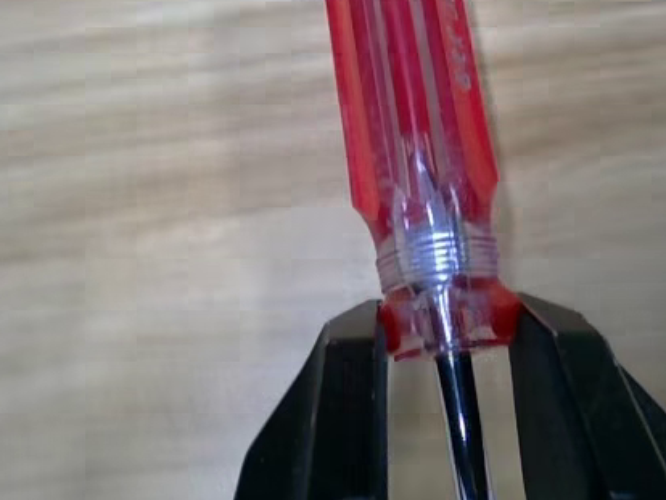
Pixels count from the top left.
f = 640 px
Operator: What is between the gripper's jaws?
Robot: A screwdriver with a clear red handle
Operator: Looking at this photo, what's the depth of the spot at [296, 412]?
Robot: 7.3 centimetres.
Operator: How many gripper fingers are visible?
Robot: Two gripper fingers are visible.
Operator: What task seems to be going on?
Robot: The gripper seems to be picking up or holding a screwdriver over a wooden surface.
Operator: The spot at [53, 410] — depth?
Robot: 13.6 centimetres.
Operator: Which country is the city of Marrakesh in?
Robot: Marrakesh is in Morocco.
Operator: Say which is nearer to the lens: the spot at [230, 240] or the steel shaft near [465, 478].
Robot: The steel shaft near [465, 478].
Operator: What's the depth of the spot at [198, 5] in this frame?
Robot: 16.1 centimetres.
